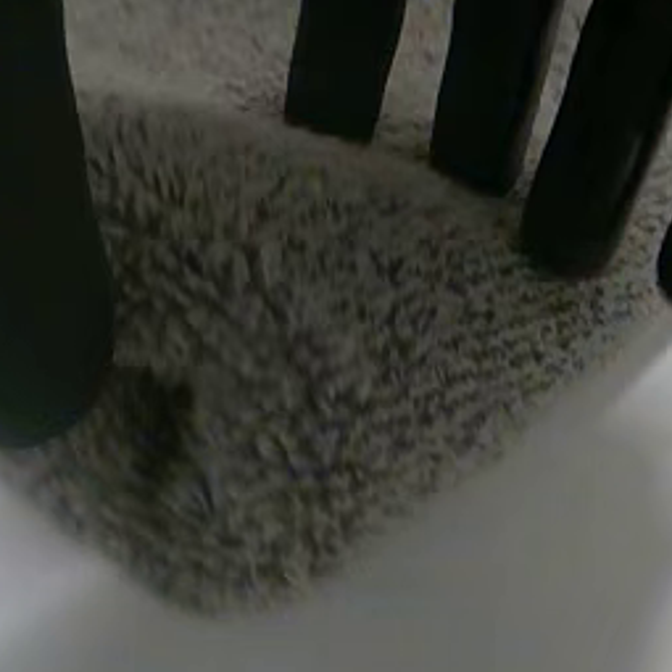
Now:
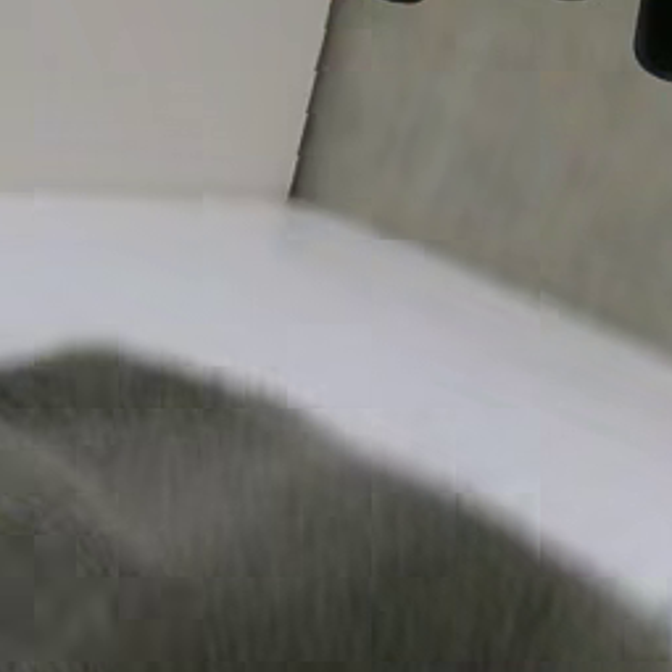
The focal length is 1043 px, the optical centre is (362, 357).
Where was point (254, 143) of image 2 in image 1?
out of view
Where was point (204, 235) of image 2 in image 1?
out of view
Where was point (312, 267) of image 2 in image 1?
out of view
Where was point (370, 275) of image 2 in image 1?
out of view
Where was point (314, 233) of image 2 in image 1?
out of view
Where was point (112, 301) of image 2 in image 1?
out of view
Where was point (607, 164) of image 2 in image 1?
out of view
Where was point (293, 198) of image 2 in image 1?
out of view
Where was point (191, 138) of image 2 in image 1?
out of view
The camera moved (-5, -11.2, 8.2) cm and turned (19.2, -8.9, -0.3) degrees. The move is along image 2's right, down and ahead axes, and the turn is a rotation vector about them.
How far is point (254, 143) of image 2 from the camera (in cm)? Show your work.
Match in image 1: out of view, so can't triangulate
Depth by eye: about 87.1 cm
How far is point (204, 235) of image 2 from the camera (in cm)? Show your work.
Match in image 1: out of view, so can't triangulate
Depth by eye: about 73.5 cm
